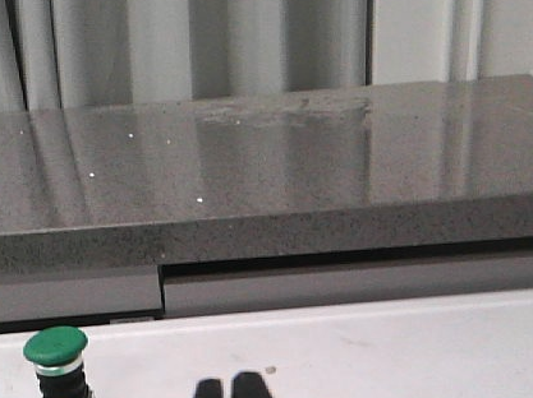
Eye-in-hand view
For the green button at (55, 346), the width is 37 mm.
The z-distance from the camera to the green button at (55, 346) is 389 mm.
